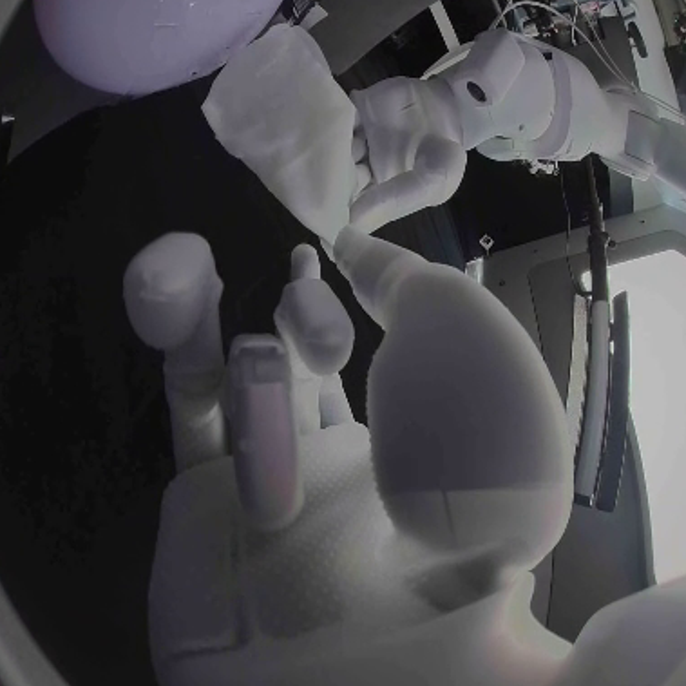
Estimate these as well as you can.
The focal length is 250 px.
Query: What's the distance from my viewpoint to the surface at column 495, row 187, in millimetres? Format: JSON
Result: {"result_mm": 1999}
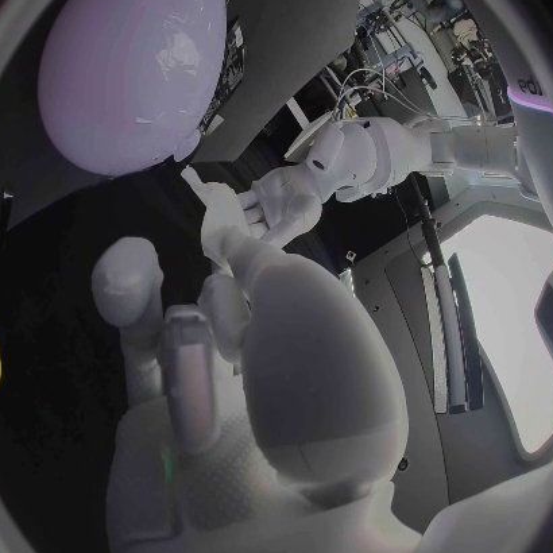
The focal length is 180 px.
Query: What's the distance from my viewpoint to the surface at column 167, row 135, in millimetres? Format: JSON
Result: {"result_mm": 112}
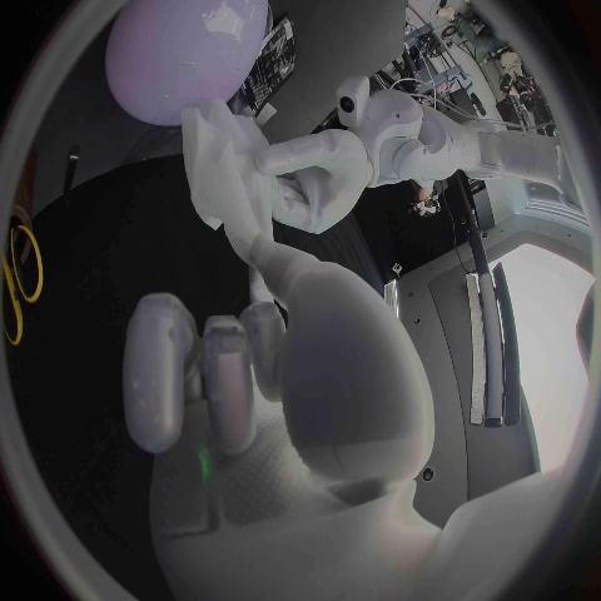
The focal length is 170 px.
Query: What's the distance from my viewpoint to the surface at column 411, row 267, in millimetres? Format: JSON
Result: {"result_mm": 2333}
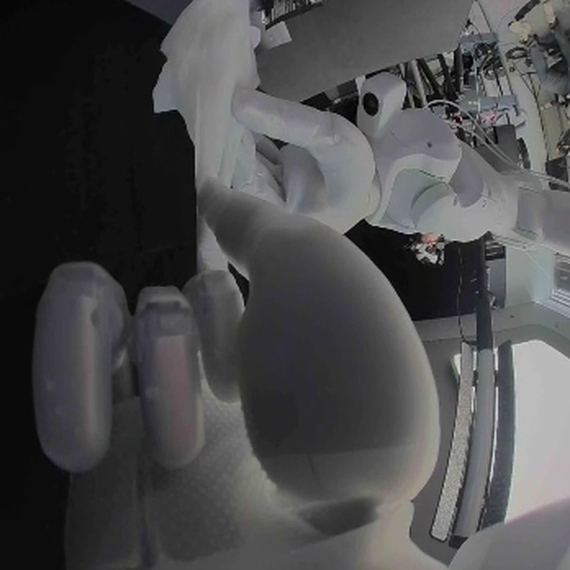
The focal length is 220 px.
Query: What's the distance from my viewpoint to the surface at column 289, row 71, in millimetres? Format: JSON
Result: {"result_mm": 470}
